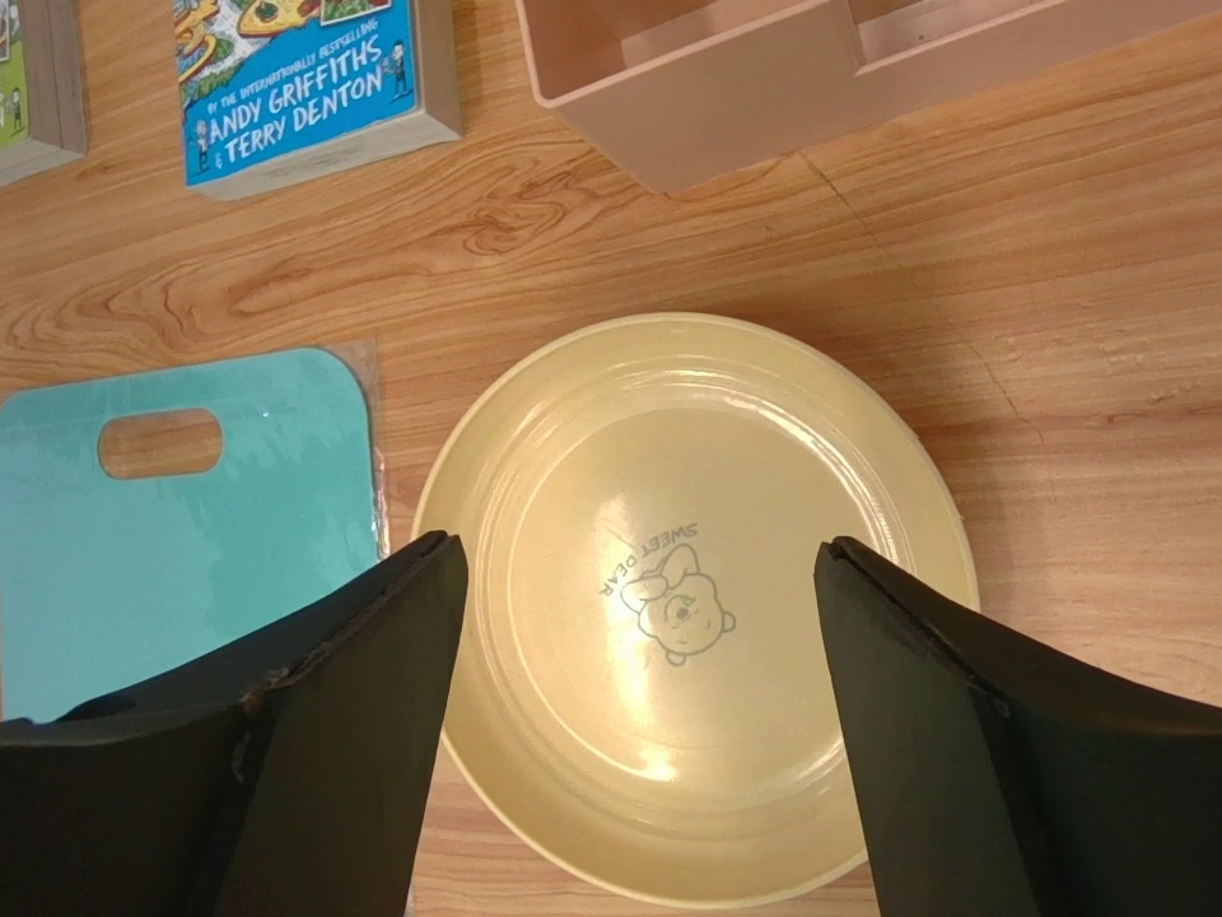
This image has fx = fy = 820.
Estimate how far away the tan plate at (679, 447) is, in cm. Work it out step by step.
True span ~ 19.5 cm
Edges: (559, 864), (792, 339)
Span in the image = sqrt((792 - 559)**2 + (864 - 339)**2) = 574 px
Depth = focal length * true span / span in the image = 820 * 19.5 / 574 = 27.9 cm
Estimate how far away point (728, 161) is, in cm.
28.2
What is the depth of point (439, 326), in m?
0.337
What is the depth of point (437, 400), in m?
0.338
